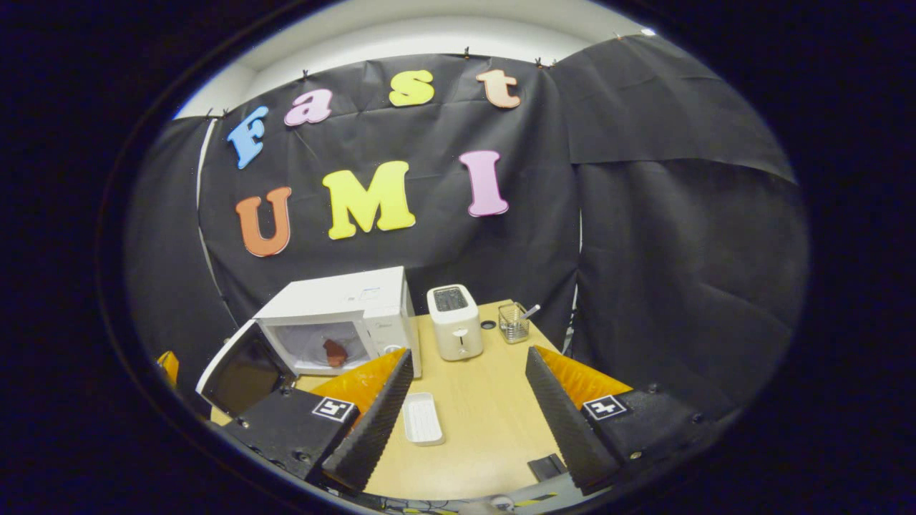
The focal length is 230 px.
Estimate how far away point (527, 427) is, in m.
0.34
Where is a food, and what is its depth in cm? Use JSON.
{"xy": [335, 351], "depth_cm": 54.7}
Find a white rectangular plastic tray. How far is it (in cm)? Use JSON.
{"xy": [421, 419], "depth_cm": 37.3}
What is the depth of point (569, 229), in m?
0.98
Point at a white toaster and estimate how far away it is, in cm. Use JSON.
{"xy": [453, 306], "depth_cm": 61.3}
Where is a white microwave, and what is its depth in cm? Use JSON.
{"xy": [351, 310], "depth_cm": 44.3}
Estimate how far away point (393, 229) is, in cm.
87.6
